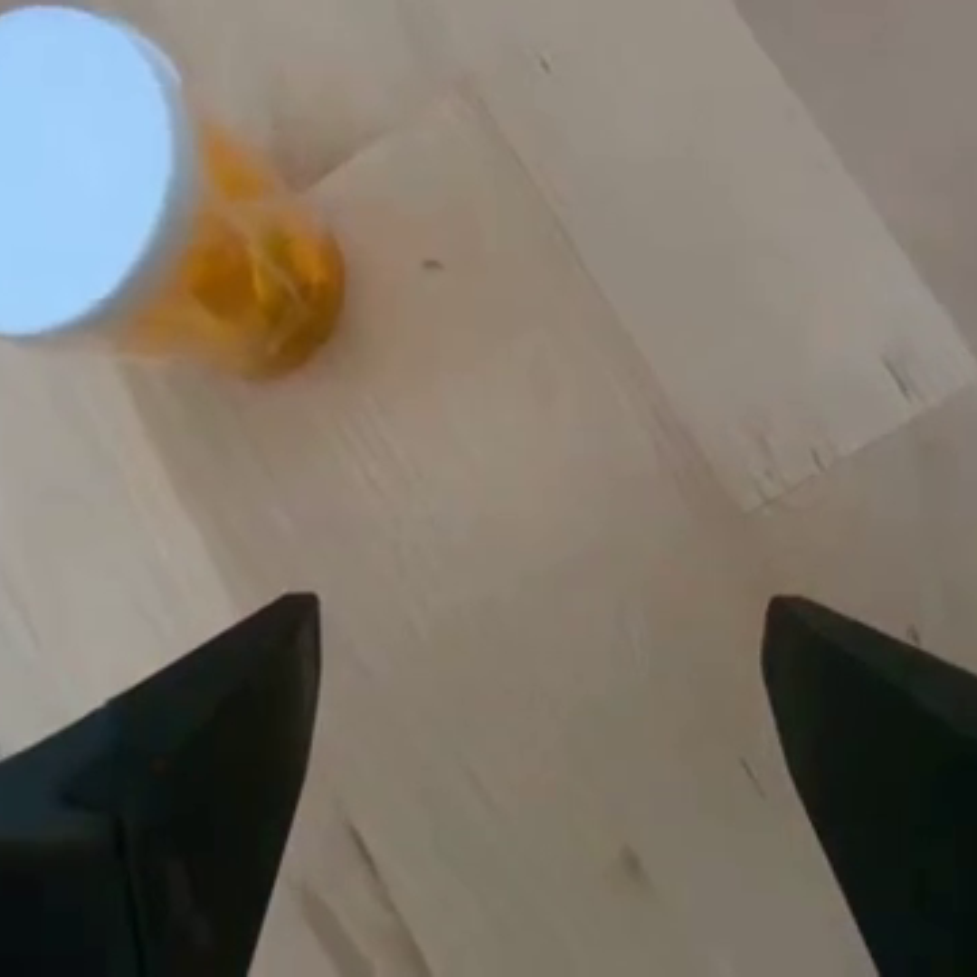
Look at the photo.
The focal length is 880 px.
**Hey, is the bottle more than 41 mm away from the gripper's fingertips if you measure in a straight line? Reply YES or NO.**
YES

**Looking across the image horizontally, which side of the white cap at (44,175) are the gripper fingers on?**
Right

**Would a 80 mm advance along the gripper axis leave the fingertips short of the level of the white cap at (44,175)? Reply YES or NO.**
NO

